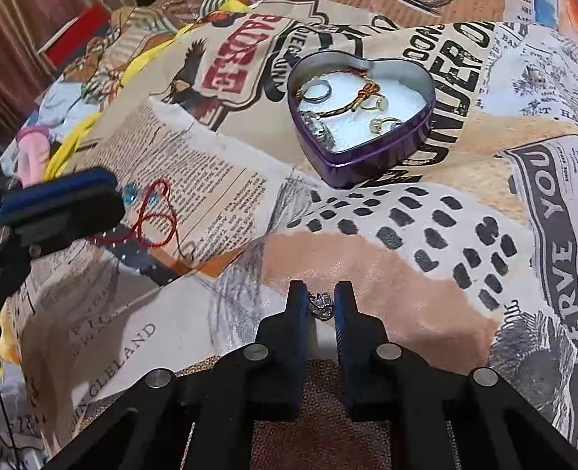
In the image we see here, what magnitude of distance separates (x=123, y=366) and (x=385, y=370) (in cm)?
11.2

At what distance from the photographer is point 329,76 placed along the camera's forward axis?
0.673 feet

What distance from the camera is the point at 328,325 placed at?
11.9cm

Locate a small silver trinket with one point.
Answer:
(321, 304)

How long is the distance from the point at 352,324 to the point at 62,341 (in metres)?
0.155

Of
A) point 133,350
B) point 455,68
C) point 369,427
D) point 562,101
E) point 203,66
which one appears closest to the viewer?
point 369,427

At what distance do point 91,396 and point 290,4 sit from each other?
504mm

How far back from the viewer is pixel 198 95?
24.2 cm

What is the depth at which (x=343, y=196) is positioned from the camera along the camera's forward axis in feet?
0.585

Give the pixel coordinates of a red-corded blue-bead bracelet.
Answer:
(158, 212)

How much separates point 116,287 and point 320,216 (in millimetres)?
135

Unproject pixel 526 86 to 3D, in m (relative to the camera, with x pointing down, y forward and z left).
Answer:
(-0.122, 0.183, -0.196)

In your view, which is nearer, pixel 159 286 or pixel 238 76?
pixel 159 286

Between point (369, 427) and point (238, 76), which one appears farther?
point (238, 76)

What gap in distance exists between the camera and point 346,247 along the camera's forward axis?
0.132 metres

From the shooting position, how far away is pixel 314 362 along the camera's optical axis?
0.372 feet

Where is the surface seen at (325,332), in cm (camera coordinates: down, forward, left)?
(3.8, 11.8, -1.4)

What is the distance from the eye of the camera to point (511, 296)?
4.33 inches

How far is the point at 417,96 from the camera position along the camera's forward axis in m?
0.176
